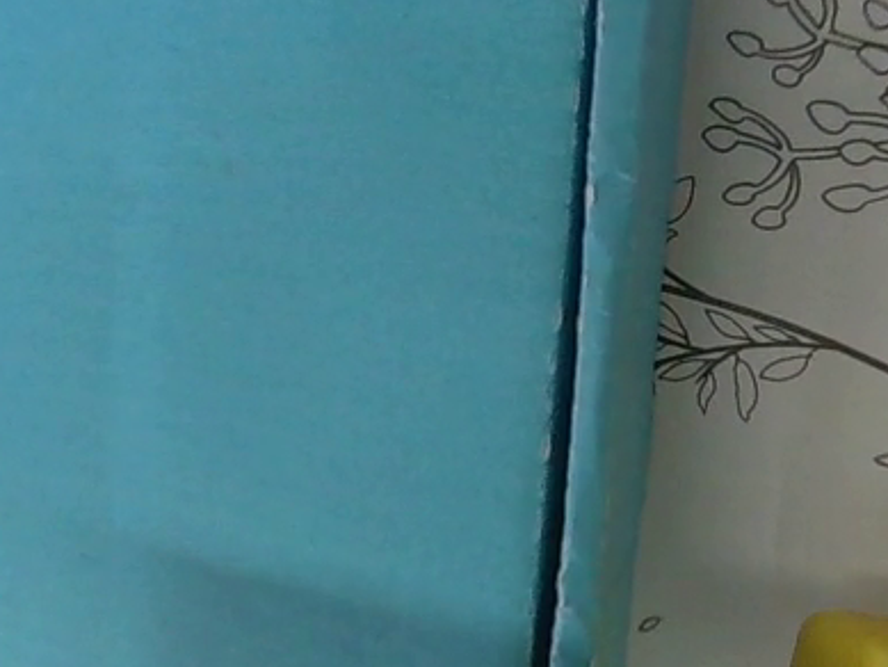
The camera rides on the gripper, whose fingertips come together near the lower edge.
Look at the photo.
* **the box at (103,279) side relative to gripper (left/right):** Left.
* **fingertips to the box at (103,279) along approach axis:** 0.03 metres.
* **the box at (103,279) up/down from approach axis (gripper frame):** Up by 0.03 metres.
